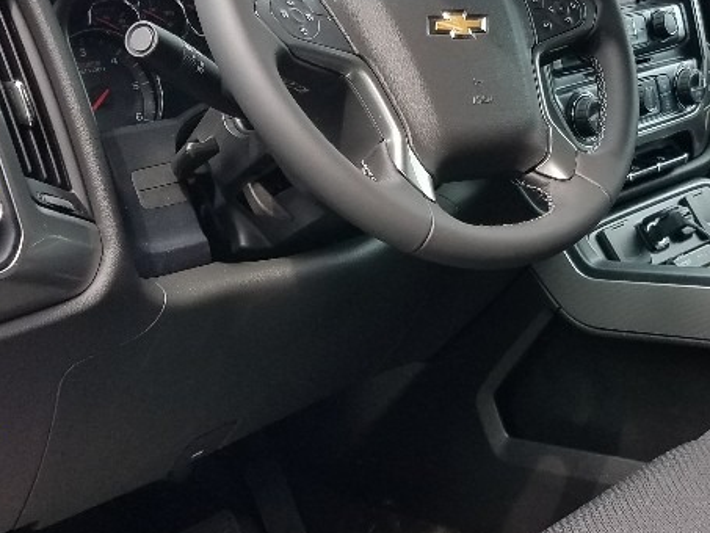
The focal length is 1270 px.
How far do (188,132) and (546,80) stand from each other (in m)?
0.39

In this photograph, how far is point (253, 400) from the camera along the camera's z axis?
156 cm

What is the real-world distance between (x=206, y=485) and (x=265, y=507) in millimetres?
95

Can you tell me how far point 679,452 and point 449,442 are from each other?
2.36 ft

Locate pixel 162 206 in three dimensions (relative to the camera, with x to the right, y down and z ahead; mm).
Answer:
(-203, -64, 1372)

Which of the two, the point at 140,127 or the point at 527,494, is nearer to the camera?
the point at 140,127

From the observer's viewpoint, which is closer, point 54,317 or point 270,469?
point 54,317

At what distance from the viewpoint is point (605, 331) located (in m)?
1.66

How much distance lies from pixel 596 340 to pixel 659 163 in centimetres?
38

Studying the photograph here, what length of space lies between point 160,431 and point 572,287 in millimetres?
588

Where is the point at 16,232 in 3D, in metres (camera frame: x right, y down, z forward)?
(-0.29, -0.03, 1.13)

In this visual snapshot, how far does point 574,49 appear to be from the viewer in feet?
4.80

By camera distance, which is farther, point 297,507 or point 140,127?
point 297,507

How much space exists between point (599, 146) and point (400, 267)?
1.10 ft

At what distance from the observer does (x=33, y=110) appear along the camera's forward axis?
119cm

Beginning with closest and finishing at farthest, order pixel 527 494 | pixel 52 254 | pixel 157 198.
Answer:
1. pixel 52 254
2. pixel 157 198
3. pixel 527 494

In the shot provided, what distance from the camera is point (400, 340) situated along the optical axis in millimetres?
1715

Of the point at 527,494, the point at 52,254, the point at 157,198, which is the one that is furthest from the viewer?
the point at 527,494

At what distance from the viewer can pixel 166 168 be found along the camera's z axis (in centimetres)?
139

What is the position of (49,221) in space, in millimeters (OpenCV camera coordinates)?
(-271, -40, 1160)

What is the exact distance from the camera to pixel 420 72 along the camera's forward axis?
1.21 m

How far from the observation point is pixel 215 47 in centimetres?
107

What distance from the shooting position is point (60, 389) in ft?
4.09
